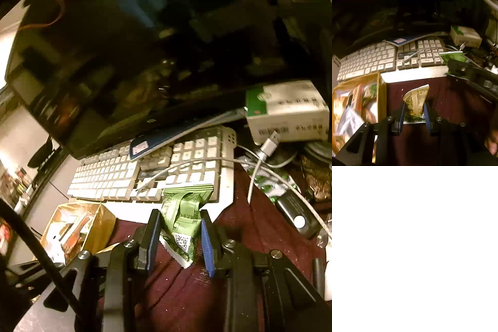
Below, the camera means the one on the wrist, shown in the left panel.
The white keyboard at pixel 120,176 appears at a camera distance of 28.5 cm.
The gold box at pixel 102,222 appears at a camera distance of 22.4 cm.
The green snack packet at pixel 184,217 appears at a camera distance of 11.1 cm.
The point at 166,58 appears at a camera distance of 17.7 cm.
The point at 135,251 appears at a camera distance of 7.5 cm.
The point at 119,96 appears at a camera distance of 24.9 cm.
